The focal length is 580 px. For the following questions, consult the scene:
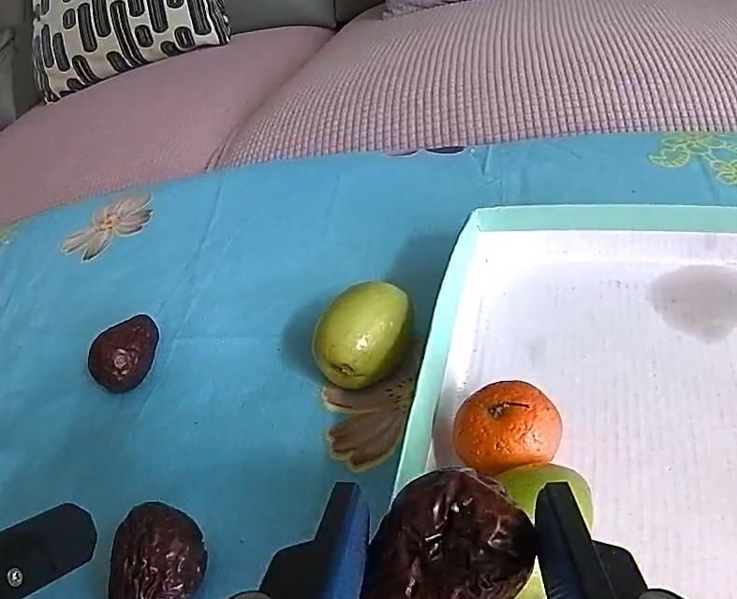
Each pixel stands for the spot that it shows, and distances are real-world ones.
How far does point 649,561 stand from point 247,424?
0.172 meters

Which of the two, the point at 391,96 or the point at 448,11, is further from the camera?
the point at 448,11

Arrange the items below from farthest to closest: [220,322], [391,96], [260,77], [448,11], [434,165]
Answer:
[260,77]
[448,11]
[391,96]
[434,165]
[220,322]

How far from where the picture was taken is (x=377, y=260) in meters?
0.306

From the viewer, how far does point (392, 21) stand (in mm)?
675

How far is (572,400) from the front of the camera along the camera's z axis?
0.679 feet

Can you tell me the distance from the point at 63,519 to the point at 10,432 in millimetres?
190

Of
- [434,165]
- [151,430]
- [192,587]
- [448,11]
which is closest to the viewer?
[192,587]

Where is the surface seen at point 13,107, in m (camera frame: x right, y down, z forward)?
(-0.841, -0.461, 1.108)

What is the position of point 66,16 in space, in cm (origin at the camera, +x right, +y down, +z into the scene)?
(-52.4, -48.4, 79.3)

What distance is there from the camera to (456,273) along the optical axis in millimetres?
239

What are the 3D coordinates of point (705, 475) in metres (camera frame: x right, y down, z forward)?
(0.116, 0.060, 0.167)

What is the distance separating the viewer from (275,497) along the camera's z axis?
0.213 metres

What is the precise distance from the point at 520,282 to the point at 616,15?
427 mm

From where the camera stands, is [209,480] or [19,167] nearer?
[209,480]

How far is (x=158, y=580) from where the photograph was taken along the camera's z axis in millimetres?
171

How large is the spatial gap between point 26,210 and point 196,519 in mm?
509

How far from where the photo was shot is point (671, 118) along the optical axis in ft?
1.244

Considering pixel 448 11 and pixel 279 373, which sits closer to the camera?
pixel 279 373

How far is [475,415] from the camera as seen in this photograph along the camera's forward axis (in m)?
0.183

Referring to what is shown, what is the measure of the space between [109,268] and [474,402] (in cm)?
29.6

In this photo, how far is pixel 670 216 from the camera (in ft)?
0.782

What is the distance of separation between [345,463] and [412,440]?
0.046 m
